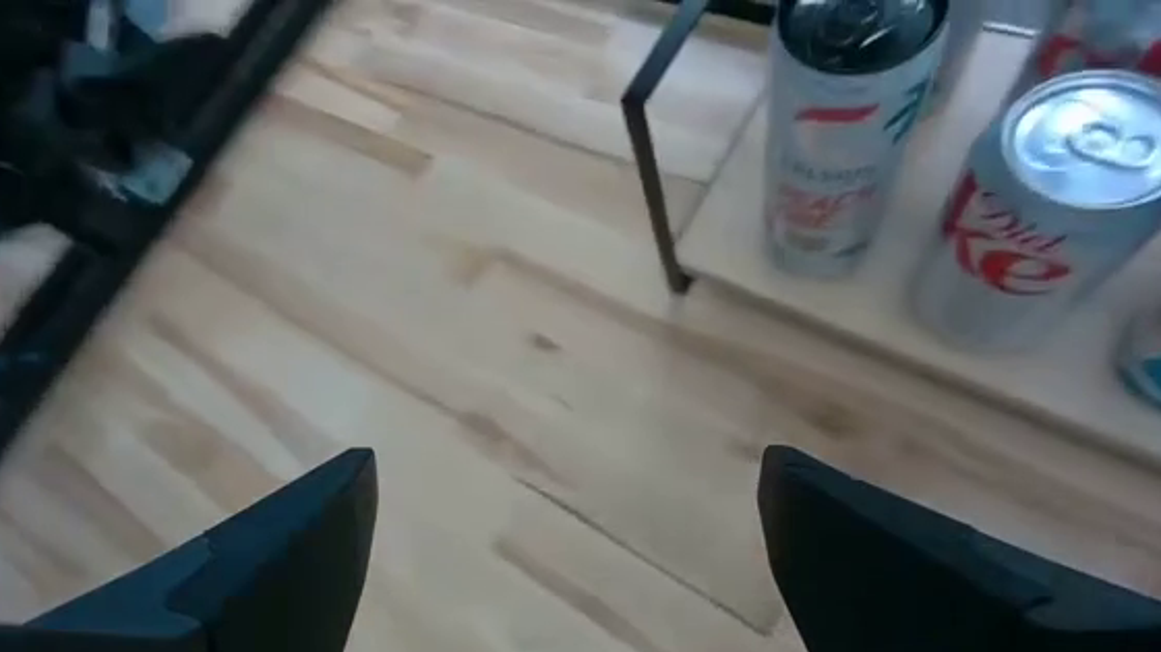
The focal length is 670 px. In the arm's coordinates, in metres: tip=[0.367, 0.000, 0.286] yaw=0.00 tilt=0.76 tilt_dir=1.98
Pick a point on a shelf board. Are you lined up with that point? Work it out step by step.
Shelf board: at (1050, 381)
Spot straight below the gripper: (721, 562)
Gap right in the picture ≈ 0.157 m
Gap up in the picture ≈ 0.076 m
Picture right, in the arm's axes = (cos(yaw), sin(yaw)) = (cos(0.00), sin(0.00)) = (1.000, 0.000)
Picture up, in the arm's axes = (-sin(yaw), cos(yaw)) = (0.000, 1.000)
Move = gap right · picture right + gap up · picture up = 0.157 · (1.000, 0.000) + 0.076 · (0.000, 1.000) = (0.157, 0.076) m
Goal = tip + move = (0.367, 0.000) + (0.157, 0.076) = (0.524, 0.076) m
Length of the move = √(0.157² + 0.076²) = 0.174 m
Lined up (within 0.02 m)? 0.174 ≥ 0.02, so no
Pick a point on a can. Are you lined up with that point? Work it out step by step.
Can: at (1064, 195)
Spot straight below the gripper: (721, 562)
Gap right in the picture ≈ 0.131 m
Gap up in the picture ≈ 0.107 m
Picture right, in the arm's axes = (cos(yaw), sin(yaw)) = (cos(0.00), sin(0.00)) = (1.000, 0.000)
Picture up, in the arm's axes = (-sin(yaw), cos(yaw)) = (0.000, 1.000)
Move = gap right · picture right + gap up · picture up = 0.131 · (1.000, 0.000) + 0.107 · (0.000, 1.000) = (0.131, 0.107) m
Goal = tip + move = (0.367, 0.000) + (0.131, 0.107) = (0.498, 0.107) m
Length of the move = √(0.131² + 0.107²) = 0.169 m
Lined up (within 0.02 m)? 0.169 ≥ 0.02, so no
